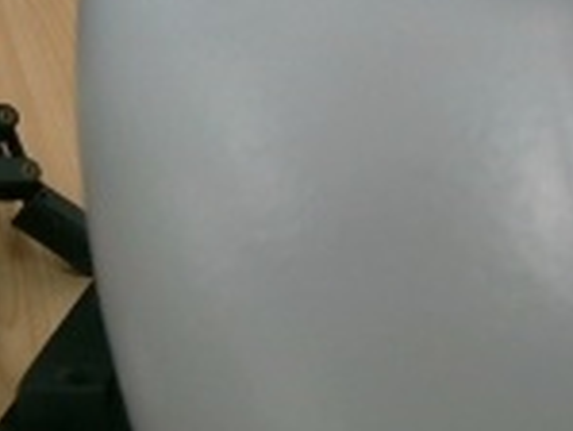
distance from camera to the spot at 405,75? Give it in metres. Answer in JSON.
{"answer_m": 0.061}
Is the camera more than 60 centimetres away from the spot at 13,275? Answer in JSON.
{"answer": false}
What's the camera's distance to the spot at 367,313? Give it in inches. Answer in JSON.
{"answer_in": 2.3}
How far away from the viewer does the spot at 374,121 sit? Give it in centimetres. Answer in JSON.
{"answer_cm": 6.0}
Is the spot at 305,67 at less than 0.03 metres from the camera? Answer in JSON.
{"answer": false}
